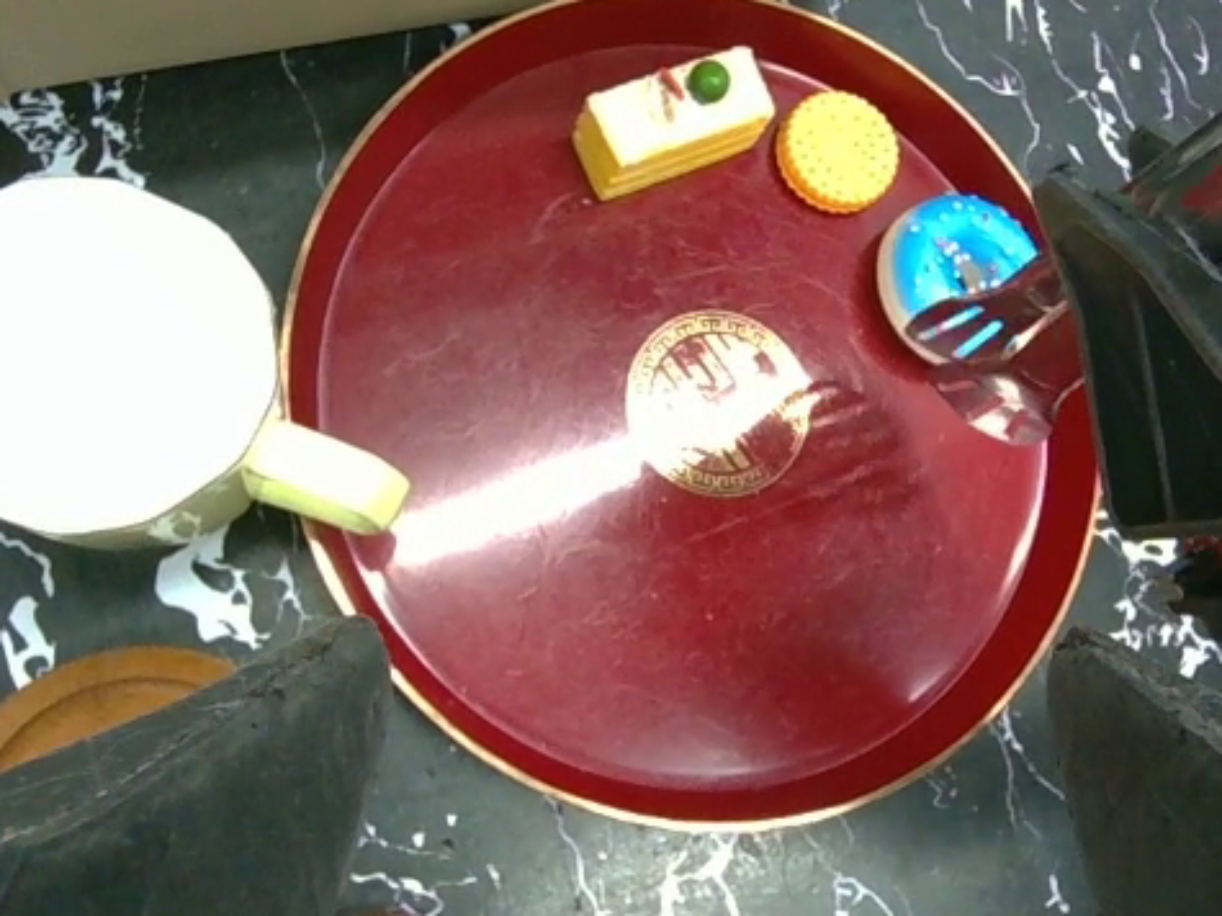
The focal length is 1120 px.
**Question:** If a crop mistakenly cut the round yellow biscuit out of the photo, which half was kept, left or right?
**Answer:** left

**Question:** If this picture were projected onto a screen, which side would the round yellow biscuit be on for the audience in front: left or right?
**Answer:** right

